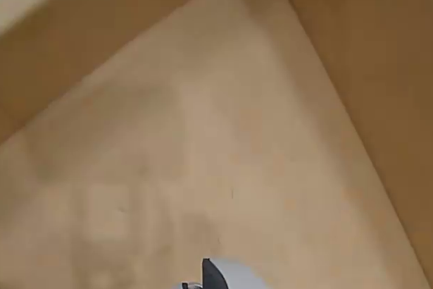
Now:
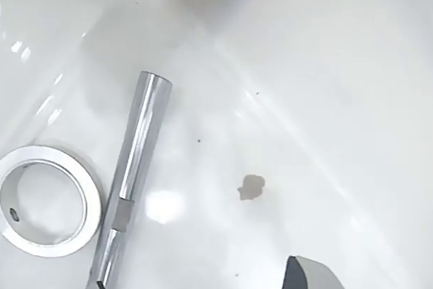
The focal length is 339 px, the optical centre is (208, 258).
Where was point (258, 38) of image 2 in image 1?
out of view
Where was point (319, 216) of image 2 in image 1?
out of view
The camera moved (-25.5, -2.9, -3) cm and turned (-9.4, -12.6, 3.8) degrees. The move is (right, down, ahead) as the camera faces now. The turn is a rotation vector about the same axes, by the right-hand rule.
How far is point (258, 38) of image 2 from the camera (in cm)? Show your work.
Same point in image 1: out of view, so can't triangulate
Depth ≈ 15.3 cm
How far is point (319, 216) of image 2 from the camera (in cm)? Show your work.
Same point in image 1: out of view, so can't triangulate
Depth ≈ 18.7 cm
